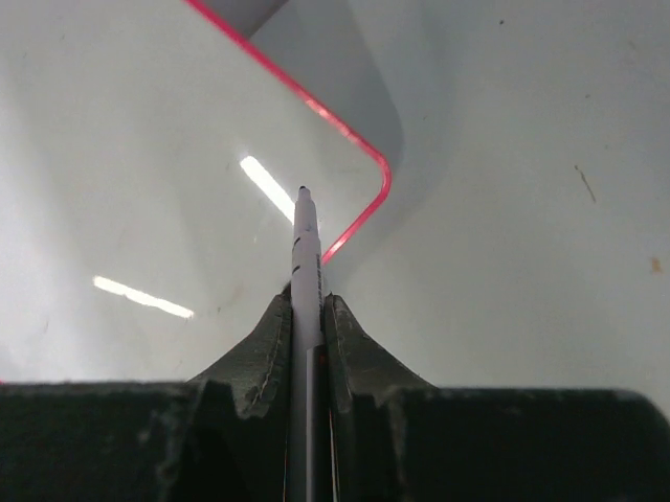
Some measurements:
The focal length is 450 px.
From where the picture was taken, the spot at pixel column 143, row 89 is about 0.29 m away.
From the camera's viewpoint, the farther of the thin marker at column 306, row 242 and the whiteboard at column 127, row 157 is the whiteboard.
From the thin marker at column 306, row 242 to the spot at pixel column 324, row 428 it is 0.07 m.
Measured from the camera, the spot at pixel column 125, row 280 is 0.38 m away.
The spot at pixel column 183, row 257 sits 0.36 m from the camera.
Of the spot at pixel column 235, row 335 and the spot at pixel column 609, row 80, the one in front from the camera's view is the spot at pixel column 609, row 80.
